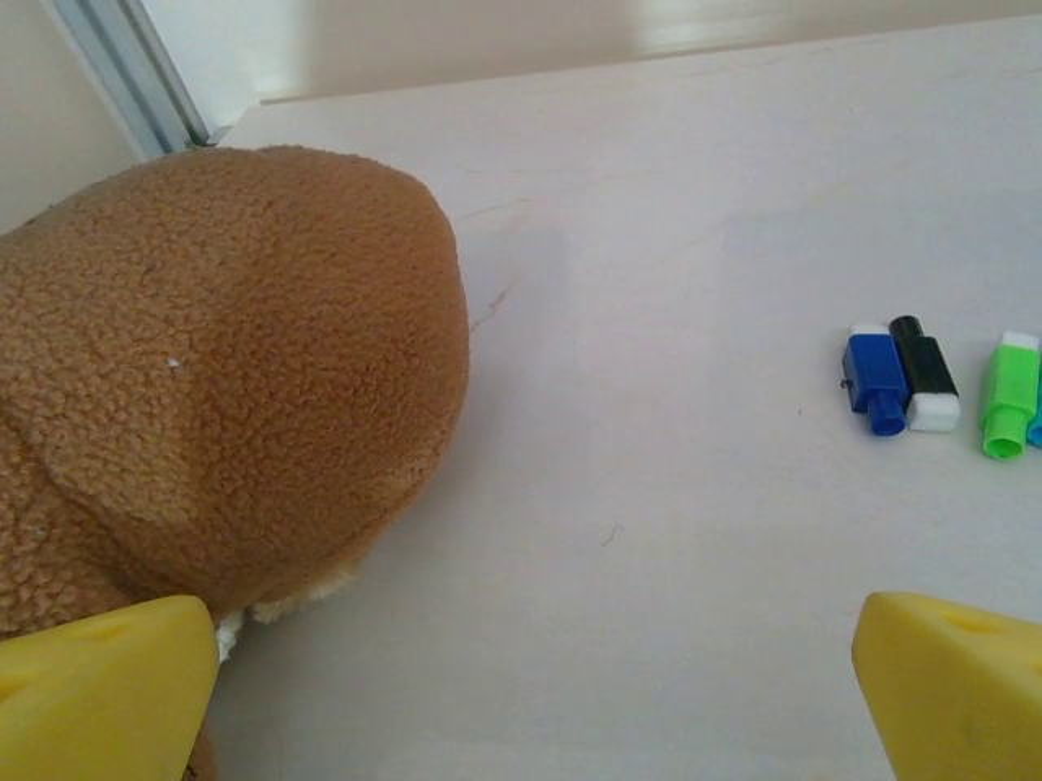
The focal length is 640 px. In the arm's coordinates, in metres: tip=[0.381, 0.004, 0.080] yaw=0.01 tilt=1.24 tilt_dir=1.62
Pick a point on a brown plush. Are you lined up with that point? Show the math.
Brown plush: at (214, 375)
Where the gripper would land if it went straight down: (570, 763)
Offset right in the picture ~ -0.054 m
Offset up in the picture ~ 0.040 m
Picture right, in the arm's axes = (cos(yaw), sin(yaw)) = (cos(0.01), sin(0.01)) = (1.000, 0.010)
Picture up, in the arm's axes = (-sin(yaw), cos(yaw)) = (-0.010, 1.000)
Move = offset right * picture right + offset up * picture up = -0.054 * (1.000, 0.010) + 0.040 * (-0.010, 1.000) = (-0.054, 0.039) m
Goal = tip + move = (0.381, 0.004) + (-0.054, 0.039) = (0.327, 0.043) m
Length of the move = sqrt((-0.054)**2 + 0.039**2) = 0.067 m
Lined up (within 0.02 m)? 0.067 >= 0.02, so no
